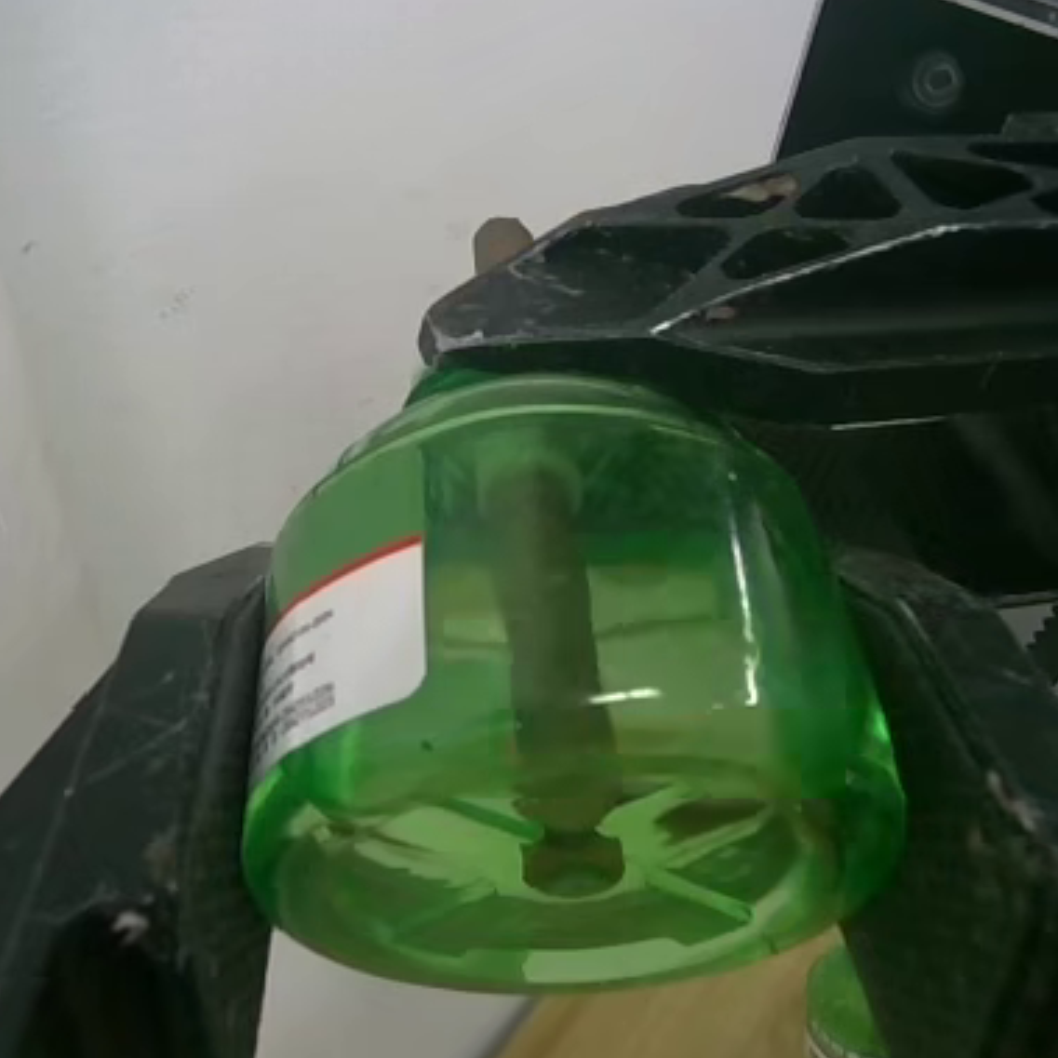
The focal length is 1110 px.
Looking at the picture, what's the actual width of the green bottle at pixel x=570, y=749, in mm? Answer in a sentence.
The width across the green bottle at pixel x=570, y=749 works out to 39 millimetres.
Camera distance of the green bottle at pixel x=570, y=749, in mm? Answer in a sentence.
The depth at the green bottle at pixel x=570, y=749 is 61 millimetres.
